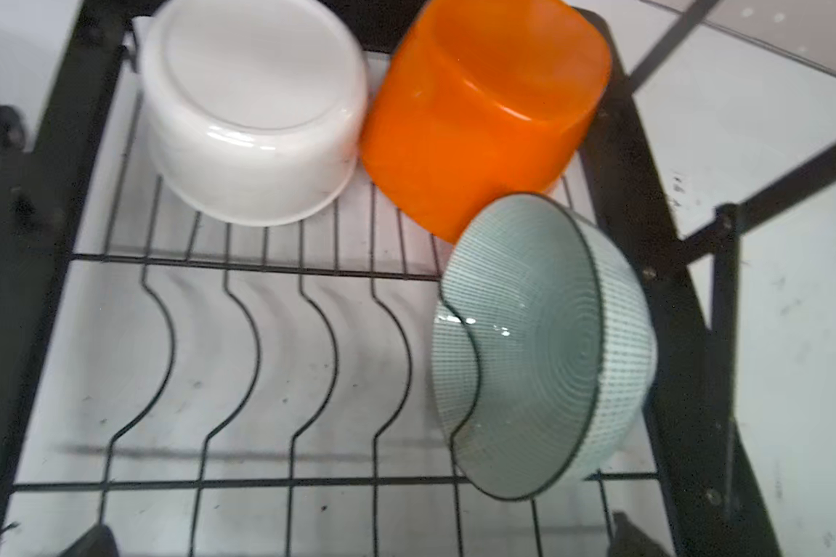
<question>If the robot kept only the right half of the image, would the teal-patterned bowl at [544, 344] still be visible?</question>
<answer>yes</answer>
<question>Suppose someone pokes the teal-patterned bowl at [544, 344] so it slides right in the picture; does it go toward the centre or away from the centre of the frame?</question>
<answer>away from the centre</answer>
